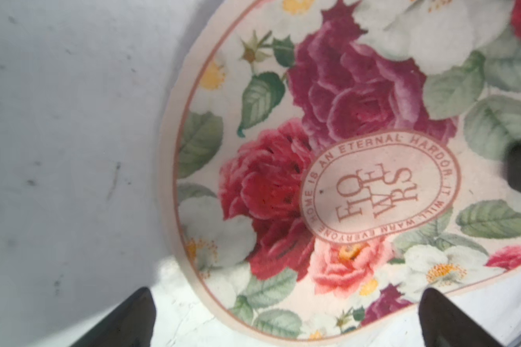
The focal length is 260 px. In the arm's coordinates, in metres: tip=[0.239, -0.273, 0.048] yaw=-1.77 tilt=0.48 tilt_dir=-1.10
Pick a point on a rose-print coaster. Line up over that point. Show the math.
Rose-print coaster: at (399, 48)
Where the gripper would land: (273, 268)
Gap right in the image ≈ 0.039 m
Gap up in the image ≈ 0.083 m
Image right, in the arm's axes = (cos(yaw), sin(yaw)) = (cos(-1.77), sin(-1.77)) = (-0.198, -0.980)
Image up, in the arm's axes = (-sin(yaw), cos(yaw)) = (0.980, -0.198)
Move = gap right × image right + gap up × image up = 0.039 × (-0.198, -0.980) + 0.083 × (0.980, -0.198) = (0.074, -0.055) m
Target = tip + move = (0.239, -0.273) + (0.074, -0.055) = (0.313, -0.328) m
Length of the move = √(0.074² + (-0.055)²) = 0.092 m
Lined up already (within 0.02 m)? 0.092 ≥ 0.02, so no
